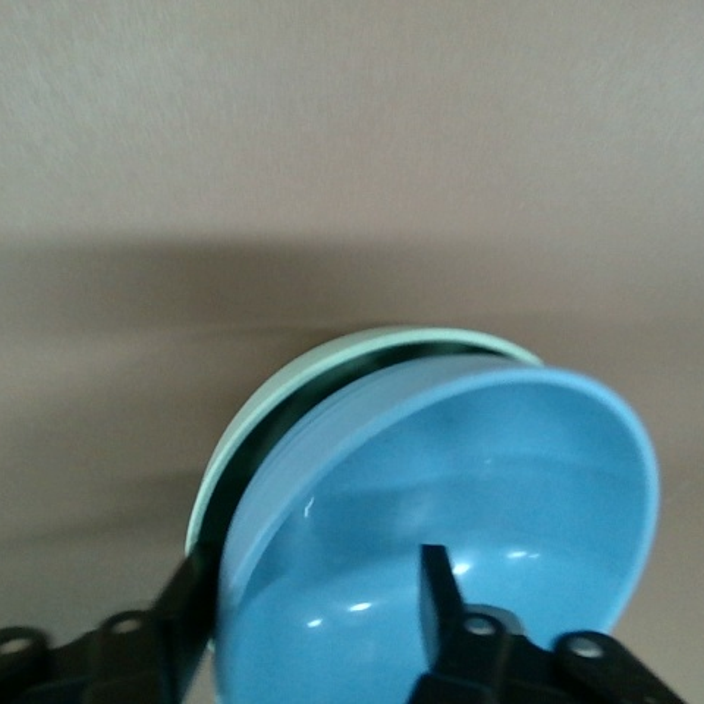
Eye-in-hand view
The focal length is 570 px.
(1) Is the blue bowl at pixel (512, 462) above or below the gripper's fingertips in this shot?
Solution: above
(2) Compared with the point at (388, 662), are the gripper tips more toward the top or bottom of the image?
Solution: top
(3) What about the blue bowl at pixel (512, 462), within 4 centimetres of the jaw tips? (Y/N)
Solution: N
